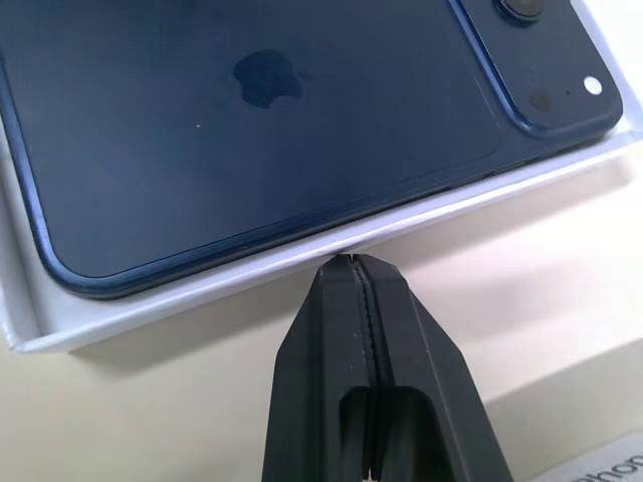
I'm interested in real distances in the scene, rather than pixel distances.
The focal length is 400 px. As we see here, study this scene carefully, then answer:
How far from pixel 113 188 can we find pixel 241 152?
3.0 centimetres

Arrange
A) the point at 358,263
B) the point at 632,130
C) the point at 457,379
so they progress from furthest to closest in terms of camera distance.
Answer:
the point at 632,130 > the point at 358,263 > the point at 457,379

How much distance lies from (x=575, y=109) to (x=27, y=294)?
15.3 centimetres

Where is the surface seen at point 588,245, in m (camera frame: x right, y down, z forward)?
(0.096, 0.002, 0.139)

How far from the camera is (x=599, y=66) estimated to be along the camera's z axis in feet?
0.396

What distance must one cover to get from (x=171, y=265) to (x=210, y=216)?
0.014 metres

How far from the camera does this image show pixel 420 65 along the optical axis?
10.9cm

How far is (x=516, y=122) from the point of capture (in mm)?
111

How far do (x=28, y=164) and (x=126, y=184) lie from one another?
0.87 inches

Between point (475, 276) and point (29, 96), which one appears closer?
point (29, 96)

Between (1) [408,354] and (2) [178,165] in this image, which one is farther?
(2) [178,165]

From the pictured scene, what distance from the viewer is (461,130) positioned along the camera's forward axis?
4.21 inches

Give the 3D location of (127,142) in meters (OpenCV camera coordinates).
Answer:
(-0.043, -0.023, 0.090)

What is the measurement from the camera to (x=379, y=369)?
2.41 inches

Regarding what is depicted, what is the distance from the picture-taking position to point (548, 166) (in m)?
0.117

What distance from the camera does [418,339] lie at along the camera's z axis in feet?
0.211

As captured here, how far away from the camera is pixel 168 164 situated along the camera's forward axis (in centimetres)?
9.0

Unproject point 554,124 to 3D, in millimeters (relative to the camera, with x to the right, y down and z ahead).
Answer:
(69, -34, 113)

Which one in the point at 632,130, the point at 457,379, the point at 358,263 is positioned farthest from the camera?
the point at 632,130

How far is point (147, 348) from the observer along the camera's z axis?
0.108 m

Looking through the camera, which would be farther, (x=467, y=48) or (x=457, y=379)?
(x=467, y=48)

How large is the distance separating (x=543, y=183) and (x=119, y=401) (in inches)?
5.34
